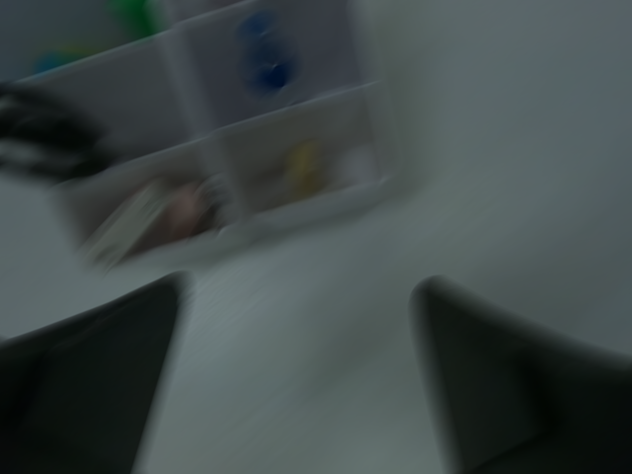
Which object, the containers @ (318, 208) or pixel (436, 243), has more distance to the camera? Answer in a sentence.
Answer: Of the containers @ (318, 208) and pixel (436, 243), the camera is farther from pixel (436, 243).
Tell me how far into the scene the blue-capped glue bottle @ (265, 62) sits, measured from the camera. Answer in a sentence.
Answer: The photo places the blue-capped glue bottle @ (265, 62) at a depth of 18.2 centimetres.
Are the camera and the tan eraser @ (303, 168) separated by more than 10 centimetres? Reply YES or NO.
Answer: YES
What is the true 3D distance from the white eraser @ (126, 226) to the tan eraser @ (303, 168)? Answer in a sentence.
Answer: Between the white eraser @ (126, 226) and the tan eraser @ (303, 168), the distance is 10.9 centimetres.
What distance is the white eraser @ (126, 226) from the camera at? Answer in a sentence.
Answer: The photo places the white eraser @ (126, 226) at a depth of 21.2 centimetres.
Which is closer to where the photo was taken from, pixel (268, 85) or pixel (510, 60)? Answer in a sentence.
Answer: Checking pixel (268, 85) against pixel (510, 60), the one with less depth is pixel (268, 85).
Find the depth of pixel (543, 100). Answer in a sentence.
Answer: The camera sees pixel (543, 100) at a depth of 27.8 centimetres.
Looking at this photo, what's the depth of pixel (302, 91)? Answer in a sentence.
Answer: Pixel (302, 91) has a depth from the camera of 21.7 centimetres.
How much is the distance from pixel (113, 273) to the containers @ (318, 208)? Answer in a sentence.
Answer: Between pixel (113, 273) and the containers @ (318, 208), the distance is 17.7 centimetres.
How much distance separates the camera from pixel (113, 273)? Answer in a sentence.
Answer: The camera sees pixel (113, 273) at a depth of 29.8 centimetres.
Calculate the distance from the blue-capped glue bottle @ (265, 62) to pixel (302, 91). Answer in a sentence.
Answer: The straight-line distance between the blue-capped glue bottle @ (265, 62) and pixel (302, 91) is 3.9 centimetres.
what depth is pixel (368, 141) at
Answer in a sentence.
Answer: The camera sees pixel (368, 141) at a depth of 27.6 centimetres.
